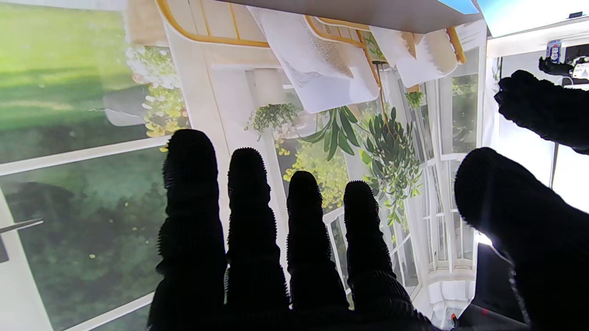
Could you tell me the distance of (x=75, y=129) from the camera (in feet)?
1.005

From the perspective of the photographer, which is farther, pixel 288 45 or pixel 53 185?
pixel 288 45

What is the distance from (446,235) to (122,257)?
1.009 meters

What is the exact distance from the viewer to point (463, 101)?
0.977 m

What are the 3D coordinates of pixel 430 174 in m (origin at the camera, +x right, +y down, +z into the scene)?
(0.464, 0.040, 0.898)

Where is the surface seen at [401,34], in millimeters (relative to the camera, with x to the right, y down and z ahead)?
(344, -437, 852)

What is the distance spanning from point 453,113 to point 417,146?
0.292 meters

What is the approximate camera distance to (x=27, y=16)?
282 mm

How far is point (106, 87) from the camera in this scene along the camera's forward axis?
1.061 feet

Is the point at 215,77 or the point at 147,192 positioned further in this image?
the point at 215,77

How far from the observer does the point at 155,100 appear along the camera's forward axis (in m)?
0.357

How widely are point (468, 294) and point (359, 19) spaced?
112.7cm

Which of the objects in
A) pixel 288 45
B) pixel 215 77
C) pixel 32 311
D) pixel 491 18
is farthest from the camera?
pixel 491 18

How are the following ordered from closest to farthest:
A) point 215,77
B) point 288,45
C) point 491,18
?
point 215,77 → point 288,45 → point 491,18

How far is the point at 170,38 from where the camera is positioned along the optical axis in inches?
14.76

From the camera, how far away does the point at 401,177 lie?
743 millimetres

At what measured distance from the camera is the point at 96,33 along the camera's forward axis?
0.320m

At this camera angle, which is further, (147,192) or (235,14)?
(235,14)

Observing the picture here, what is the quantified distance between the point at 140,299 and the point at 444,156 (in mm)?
1038

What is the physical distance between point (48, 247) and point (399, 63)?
0.936m

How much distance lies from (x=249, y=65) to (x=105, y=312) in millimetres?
426

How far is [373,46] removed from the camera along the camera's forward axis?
73.1 cm

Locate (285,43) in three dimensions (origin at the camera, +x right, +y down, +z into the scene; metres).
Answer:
(-0.031, -0.243, 0.510)
